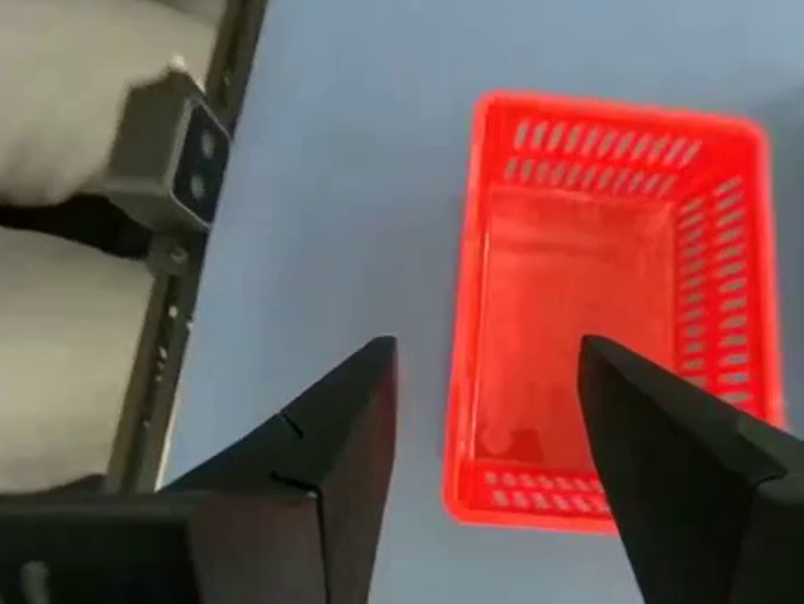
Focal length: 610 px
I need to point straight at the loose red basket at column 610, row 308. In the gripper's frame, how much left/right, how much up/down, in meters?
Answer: right 0.059; down 0.053
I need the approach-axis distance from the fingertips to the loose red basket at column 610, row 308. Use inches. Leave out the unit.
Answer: 5.7
